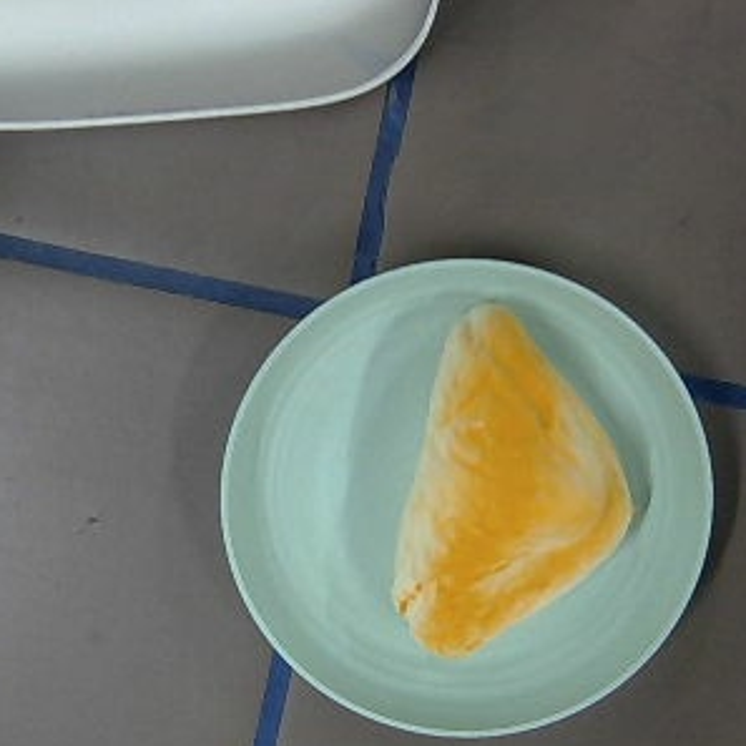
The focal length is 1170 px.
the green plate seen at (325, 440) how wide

199 mm

